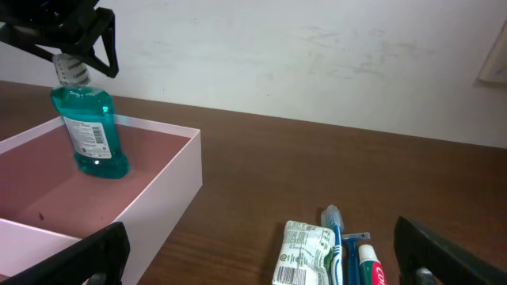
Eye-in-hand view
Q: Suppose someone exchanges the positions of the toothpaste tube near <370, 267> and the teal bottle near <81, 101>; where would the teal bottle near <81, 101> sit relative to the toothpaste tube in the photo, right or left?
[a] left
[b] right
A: [b] right
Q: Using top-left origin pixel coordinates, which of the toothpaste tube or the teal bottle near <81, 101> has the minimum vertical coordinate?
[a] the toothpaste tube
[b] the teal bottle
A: [b] the teal bottle
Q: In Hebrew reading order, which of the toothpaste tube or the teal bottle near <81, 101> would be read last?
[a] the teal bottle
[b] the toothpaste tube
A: [a] the teal bottle
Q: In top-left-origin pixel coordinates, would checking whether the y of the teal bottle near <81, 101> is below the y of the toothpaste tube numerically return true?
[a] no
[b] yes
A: [b] yes
